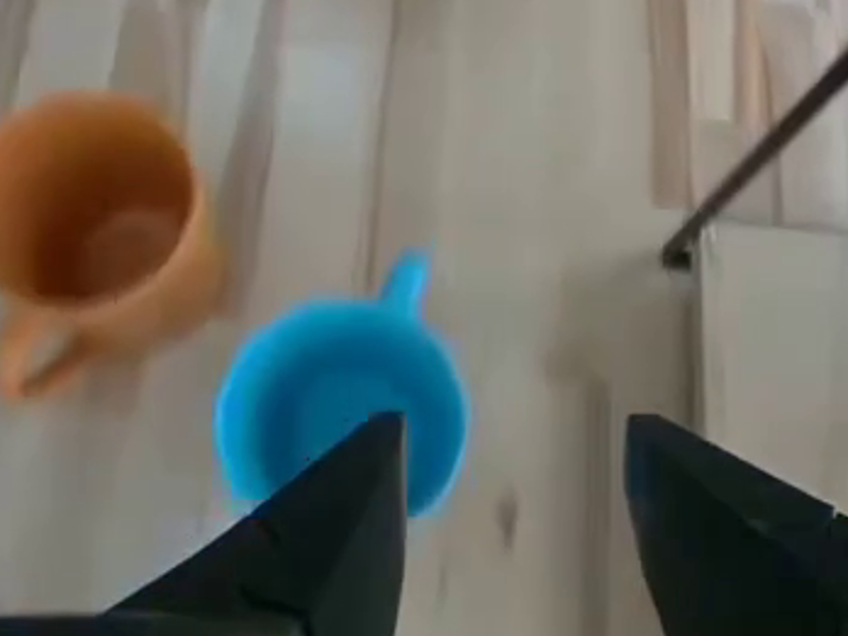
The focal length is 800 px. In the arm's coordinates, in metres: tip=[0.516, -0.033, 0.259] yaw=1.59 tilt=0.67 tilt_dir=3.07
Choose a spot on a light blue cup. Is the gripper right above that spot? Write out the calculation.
Light blue cup: pixel (349, 361)
Spot straight below the gripper: (444, 530)
Offset right in the picture ≈ -0.044 m
Offset up in the picture ≈ 0.069 m
Picture right, in the arm's axes = (cos(yaw), sin(yaw)) = (cos(1.59), sin(1.59)) = (-0.019, 1.000)
Picture up, in the arm's axes = (-sin(yaw), cos(yaw)) = (-1.000, -0.019)
Move = offset right * picture right + offset up * picture up = -0.044 * (-0.019, 1.000) + 0.069 * (-1.000, -0.019) = (-0.068, -0.045) m
New position = tip + move = (0.516, -0.033) + (-0.068, -0.045) = (0.448, -0.078) m
Length of the move = sqrt((-0.068)^2 + (-0.045)^2) = 0.082 m
Lined up (within 0.02 m)? 0.082 >= 0.02, so no
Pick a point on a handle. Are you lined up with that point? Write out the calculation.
Handle: pixel (403, 293)
Spot straight below the gripper: (444, 530)
Offset right in the picture ≈ -0.020 m
Offset up in the picture ≈ 0.082 m
Picture right, in the arm's axes = (cos(yaw), sin(yaw)) = (cos(1.59), sin(1.59)) = (-0.019, 1.000)
Picture up, in the arm's axes = (-sin(yaw), cos(yaw)) = (-1.000, -0.019)
Move = offset right * picture right + offset up * picture up = -0.020 * (-0.019, 1.000) + 0.082 * (-1.000, -0.019) = (-0.082, -0.022) m
New position = tip + move = (0.516, -0.033) + (-0.082, -0.022) = (0.434, -0.055) m
Length of the move = sqrt((-0.082)^2 + (-0.022)^2) = 0.085 m
Lined up (within 0.02 m)? 0.085 >= 0.02, so no
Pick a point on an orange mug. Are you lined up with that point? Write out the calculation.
Orange mug: pixel (84, 208)
Spot straight below the gripper: (444, 530)
Offset right in the picture ≈ -0.166 m
Offset up in the picture ≈ 0.136 m
Picture right, in the arm's axes = (cos(yaw), sin(yaw)) = (cos(1.59), sin(1.59)) = (-0.019, 1.000)
Picture up, in the arm's axes = (-sin(yaw), cos(yaw)) = (-1.000, -0.019)
Move = offset right * picture right + offset up * picture up = -0.166 * (-0.019, 1.000) + 0.136 * (-1.000, -0.019) = (-0.133, -0.169) m
New position = tip + move = (0.516, -0.033) + (-0.133, -0.169) = (0.383, -0.202) m
Length of the move = sqrt((-0.133)^2 + (-0.169)^2) = 0.215 m
Lined up (within 0.02 m)? 0.215 >= 0.02, so no
